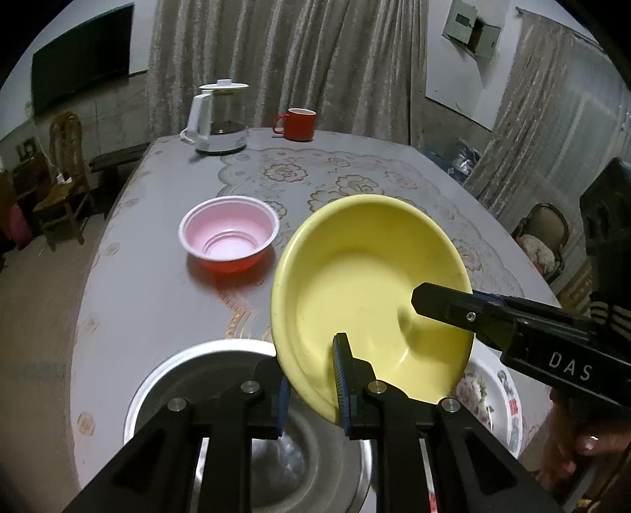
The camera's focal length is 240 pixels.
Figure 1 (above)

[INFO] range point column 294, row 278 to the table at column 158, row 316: 20.7 centimeters
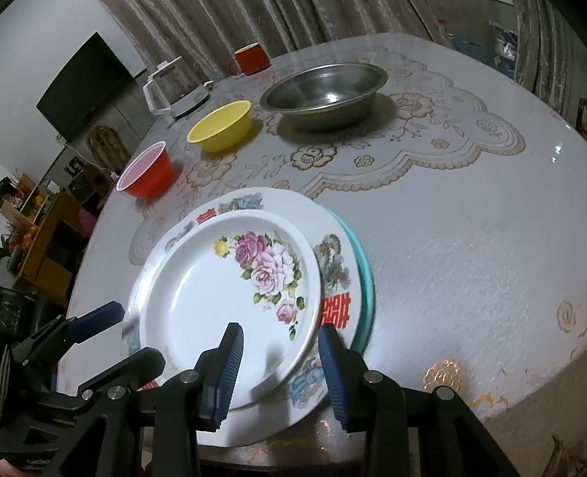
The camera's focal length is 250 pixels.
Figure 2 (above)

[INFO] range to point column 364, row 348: 14.8 centimeters
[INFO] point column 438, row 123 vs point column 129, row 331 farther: Point column 438, row 123
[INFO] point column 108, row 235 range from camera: 38.2 centimeters
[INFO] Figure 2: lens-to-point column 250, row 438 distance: 9.9 centimeters
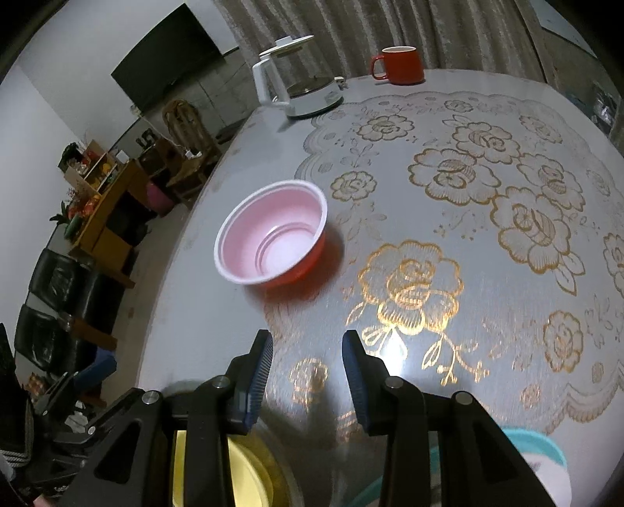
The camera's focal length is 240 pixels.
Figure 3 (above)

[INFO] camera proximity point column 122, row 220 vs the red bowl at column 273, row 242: The red bowl at column 273, row 242
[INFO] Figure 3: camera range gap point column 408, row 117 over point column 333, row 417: 14.8 centimeters
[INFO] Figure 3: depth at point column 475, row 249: 18.0 centimeters
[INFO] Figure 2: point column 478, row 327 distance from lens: 12.7 centimeters
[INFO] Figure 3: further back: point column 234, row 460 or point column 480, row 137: Point column 480, row 137
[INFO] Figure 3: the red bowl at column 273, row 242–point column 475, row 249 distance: 21.5 centimeters
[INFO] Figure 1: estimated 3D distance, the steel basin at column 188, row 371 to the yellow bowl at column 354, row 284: 13.8 centimeters
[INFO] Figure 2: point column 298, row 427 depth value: 13.0 centimeters
